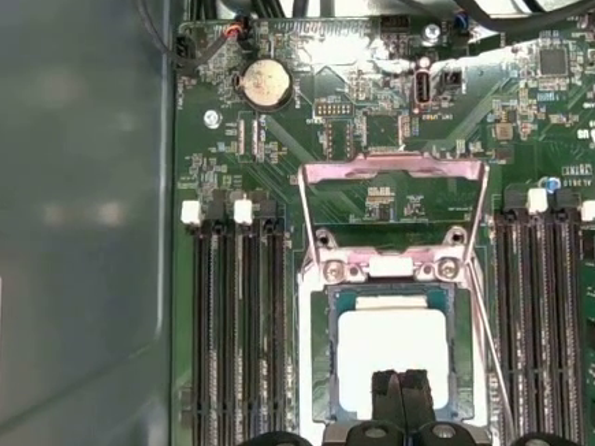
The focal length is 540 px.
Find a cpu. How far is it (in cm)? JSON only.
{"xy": [390, 346], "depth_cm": 21.4}
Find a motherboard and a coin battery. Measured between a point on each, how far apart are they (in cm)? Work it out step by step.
Motherboard: pixel (344, 110), depth ≈ 23.3 cm
Coin battery: pixel (261, 82), depth ≈ 22.8 cm
Gap in the image plane ≈ 3.6 cm
Depth gap = 23.3 − 22.8 = 0.5 cm
Distance = √(gap in the image plane² + depth gap²) = √(3.6² + 0.5²) = 3.6 cm
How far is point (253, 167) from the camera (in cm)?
23.0
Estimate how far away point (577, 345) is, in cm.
21.8
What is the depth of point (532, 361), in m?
0.220
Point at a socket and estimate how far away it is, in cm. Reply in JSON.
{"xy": [333, 353], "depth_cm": 22.0}
